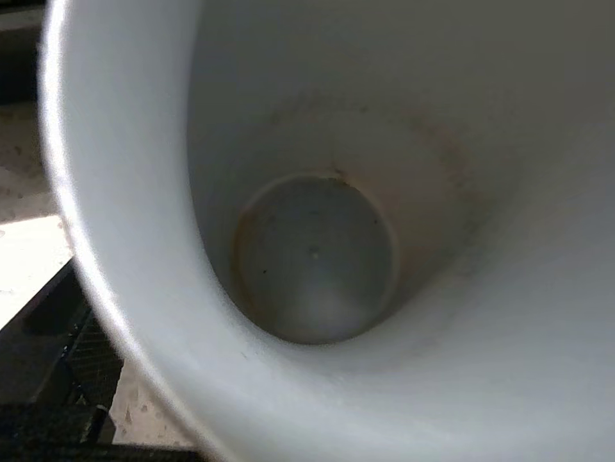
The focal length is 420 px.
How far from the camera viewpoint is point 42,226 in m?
0.134

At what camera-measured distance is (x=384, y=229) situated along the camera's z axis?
14.0cm

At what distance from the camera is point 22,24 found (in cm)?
9.7

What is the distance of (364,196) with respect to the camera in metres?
0.141

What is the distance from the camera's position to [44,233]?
13.4cm

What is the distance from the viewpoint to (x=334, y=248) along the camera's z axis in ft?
0.452

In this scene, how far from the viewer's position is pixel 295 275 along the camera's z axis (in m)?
0.136

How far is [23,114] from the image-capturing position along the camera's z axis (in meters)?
0.138
